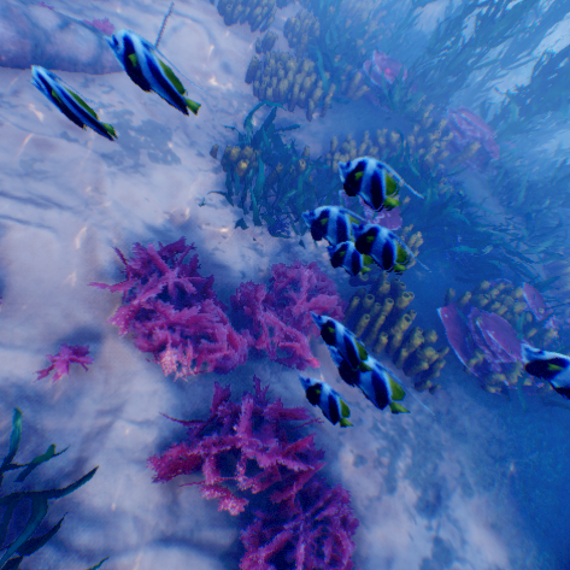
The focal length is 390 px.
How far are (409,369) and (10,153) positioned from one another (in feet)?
20.6

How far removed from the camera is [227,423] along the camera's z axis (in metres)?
3.91

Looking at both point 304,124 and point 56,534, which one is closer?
point 56,534

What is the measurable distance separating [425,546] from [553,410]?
10.7 feet

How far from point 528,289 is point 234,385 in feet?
17.6

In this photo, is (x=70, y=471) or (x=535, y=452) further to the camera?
(x=535, y=452)

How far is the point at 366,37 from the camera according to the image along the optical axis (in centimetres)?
1041

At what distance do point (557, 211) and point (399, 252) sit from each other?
426 inches

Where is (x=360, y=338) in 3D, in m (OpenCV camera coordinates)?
(1.12, 0.77, 5.98)

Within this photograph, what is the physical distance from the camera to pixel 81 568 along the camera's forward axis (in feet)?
11.1

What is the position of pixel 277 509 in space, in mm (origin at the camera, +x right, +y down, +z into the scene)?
(-88, 2164, 3922)

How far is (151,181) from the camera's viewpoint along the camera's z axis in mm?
5805

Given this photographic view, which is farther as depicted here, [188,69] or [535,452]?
[188,69]

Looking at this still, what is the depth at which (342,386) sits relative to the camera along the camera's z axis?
208 inches

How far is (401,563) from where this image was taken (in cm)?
412

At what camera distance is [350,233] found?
3699 mm

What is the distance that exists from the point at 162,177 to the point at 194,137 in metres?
1.37

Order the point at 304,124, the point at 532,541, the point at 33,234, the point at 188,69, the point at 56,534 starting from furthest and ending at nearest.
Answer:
1. the point at 304,124
2. the point at 188,69
3. the point at 532,541
4. the point at 33,234
5. the point at 56,534

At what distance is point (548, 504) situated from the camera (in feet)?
17.2

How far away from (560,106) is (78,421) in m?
10.6

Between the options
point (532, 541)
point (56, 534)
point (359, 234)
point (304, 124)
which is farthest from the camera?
point (304, 124)

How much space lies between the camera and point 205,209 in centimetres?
612

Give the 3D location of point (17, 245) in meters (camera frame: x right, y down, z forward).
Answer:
(-3.23, -0.49, 4.40)
